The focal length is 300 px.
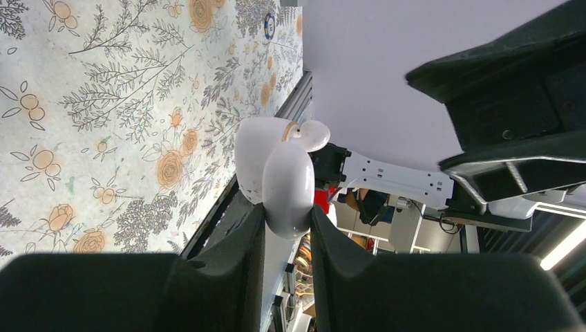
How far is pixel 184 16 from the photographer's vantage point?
0.953 ft

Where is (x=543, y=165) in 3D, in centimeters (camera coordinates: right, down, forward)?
(13.8, -0.2, 16.3)

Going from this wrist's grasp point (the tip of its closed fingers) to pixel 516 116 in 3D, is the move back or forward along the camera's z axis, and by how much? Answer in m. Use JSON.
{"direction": "forward", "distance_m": 0.027}

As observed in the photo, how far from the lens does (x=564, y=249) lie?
281.2cm

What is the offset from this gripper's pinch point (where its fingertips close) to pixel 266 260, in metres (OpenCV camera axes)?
(-0.065, 0.201, 0.566)

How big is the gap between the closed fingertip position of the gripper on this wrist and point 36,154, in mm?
167

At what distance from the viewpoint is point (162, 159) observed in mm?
300

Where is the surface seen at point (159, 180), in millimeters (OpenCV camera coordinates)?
(-138, 12, 301)

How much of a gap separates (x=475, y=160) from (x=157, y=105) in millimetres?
262

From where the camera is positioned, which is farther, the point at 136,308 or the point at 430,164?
the point at 430,164

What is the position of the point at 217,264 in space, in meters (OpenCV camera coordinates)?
(-0.019, 0.023, 0.072)

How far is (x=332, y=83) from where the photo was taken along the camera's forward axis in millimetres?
811

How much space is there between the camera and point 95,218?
0.773 feet

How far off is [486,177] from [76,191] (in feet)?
0.906

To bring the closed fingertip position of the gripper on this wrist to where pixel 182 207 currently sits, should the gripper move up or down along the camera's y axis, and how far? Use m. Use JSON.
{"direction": "down", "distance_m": 0.026}

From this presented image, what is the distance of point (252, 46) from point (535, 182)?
39.2 centimetres

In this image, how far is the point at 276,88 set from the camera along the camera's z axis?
575 mm

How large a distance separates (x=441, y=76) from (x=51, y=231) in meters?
0.263

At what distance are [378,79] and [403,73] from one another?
6.2cm

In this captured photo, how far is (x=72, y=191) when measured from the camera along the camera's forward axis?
213 millimetres

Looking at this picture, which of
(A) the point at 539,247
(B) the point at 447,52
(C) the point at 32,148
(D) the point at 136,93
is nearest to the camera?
(C) the point at 32,148

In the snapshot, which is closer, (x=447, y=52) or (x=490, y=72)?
(x=490, y=72)

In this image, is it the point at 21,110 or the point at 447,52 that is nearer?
the point at 21,110

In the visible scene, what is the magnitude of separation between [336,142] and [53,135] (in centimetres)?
80.2

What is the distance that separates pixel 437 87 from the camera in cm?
15.9

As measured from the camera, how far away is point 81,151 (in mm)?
214

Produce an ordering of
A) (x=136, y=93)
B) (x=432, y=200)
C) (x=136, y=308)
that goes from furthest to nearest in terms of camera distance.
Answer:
(x=432, y=200)
(x=136, y=93)
(x=136, y=308)
